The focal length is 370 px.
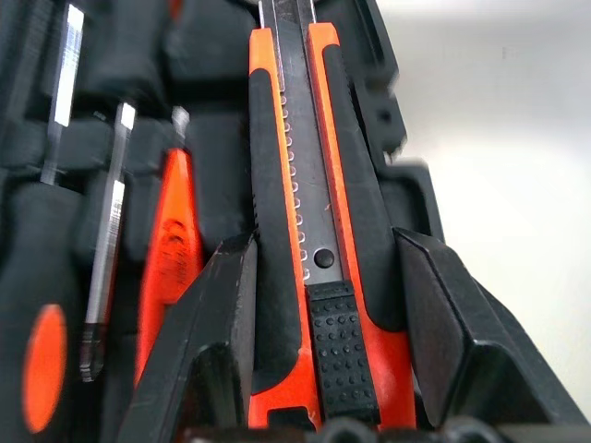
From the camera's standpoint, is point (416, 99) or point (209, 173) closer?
point (209, 173)

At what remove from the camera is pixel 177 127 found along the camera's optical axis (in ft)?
0.358

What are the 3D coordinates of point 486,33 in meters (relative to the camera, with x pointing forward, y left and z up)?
(0.158, -0.083, 0.083)

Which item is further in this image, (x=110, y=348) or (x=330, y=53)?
(x=330, y=53)

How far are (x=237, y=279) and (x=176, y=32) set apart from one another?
9.2 centimetres

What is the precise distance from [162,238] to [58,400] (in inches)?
1.65

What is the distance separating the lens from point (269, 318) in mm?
88

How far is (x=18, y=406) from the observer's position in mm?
74

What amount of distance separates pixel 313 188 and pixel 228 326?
56 mm

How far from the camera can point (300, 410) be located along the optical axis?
3.18 inches

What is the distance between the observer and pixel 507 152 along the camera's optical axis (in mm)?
134

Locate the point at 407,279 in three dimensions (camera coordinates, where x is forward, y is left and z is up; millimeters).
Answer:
(88, -27, -14)

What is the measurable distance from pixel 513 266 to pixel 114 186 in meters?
0.121

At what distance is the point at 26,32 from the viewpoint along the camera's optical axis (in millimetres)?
109

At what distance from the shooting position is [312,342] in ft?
0.285

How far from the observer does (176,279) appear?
91 millimetres

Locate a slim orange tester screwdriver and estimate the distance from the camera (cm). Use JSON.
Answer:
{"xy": [172, 230], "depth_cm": 9.5}

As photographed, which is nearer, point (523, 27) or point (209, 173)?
point (209, 173)
